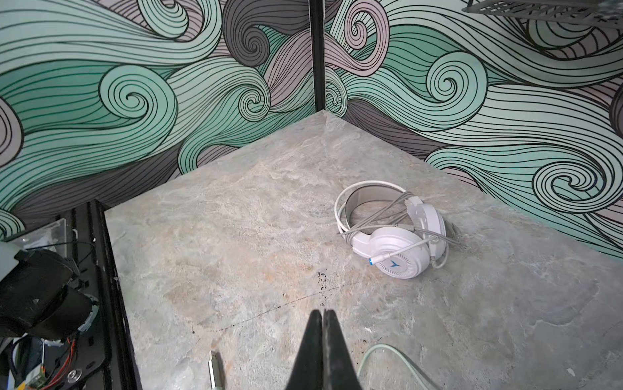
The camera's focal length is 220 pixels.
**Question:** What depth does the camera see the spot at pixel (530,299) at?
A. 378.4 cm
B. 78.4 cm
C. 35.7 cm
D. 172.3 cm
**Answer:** C. 35.7 cm

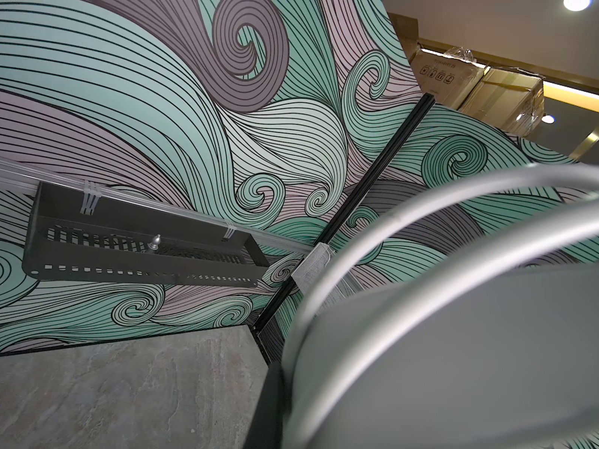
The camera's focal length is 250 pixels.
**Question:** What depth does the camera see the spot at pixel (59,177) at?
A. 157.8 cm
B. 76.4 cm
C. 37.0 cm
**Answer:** C. 37.0 cm

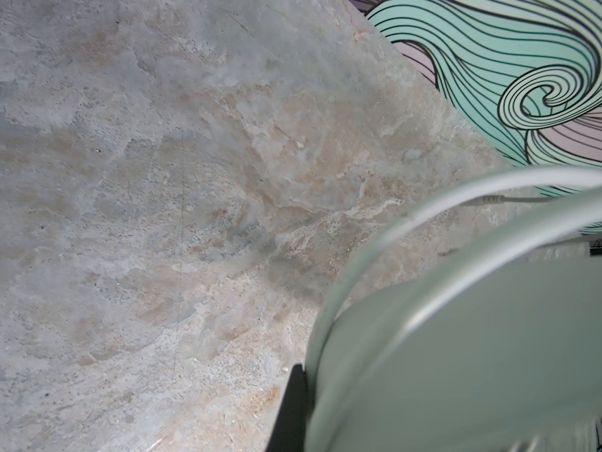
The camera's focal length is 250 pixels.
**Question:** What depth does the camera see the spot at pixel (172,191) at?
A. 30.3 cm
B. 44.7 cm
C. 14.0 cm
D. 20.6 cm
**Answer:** D. 20.6 cm

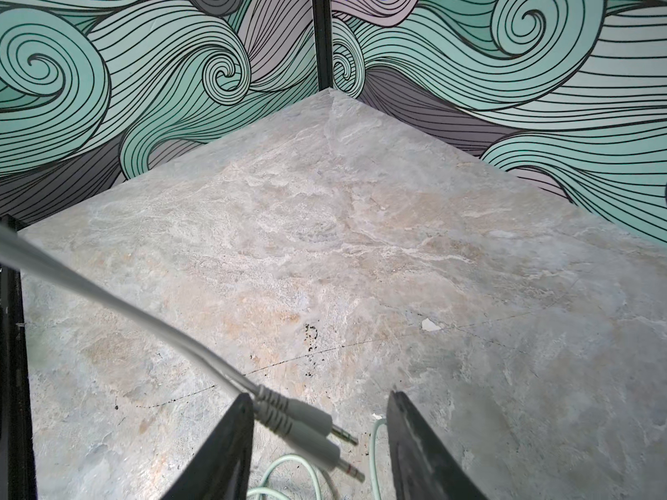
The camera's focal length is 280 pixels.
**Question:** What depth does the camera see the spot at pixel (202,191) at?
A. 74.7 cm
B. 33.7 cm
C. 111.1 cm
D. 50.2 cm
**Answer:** D. 50.2 cm

